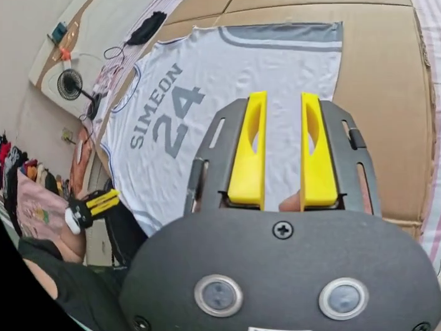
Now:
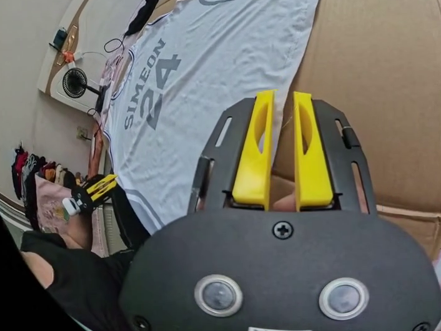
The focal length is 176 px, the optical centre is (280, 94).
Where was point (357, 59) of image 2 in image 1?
[364, 122]
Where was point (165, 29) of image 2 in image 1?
[181, 54]
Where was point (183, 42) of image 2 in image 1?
[205, 76]
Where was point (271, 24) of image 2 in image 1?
[299, 85]
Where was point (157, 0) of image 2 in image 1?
[164, 16]
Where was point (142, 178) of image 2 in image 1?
[156, 202]
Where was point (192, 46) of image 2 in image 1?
[218, 84]
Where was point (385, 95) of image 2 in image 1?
[380, 149]
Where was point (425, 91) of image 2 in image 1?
[406, 147]
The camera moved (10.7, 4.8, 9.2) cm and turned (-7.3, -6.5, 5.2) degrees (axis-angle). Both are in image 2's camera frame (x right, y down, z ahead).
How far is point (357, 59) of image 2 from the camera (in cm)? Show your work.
In image 1: (364, 122)
Lens distortion: too large to triangulate
Estimated depth: about 23.4 cm
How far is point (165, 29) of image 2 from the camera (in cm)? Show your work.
In image 1: (181, 54)
Lens distortion: too large to triangulate
Estimated depth: about 61.4 cm
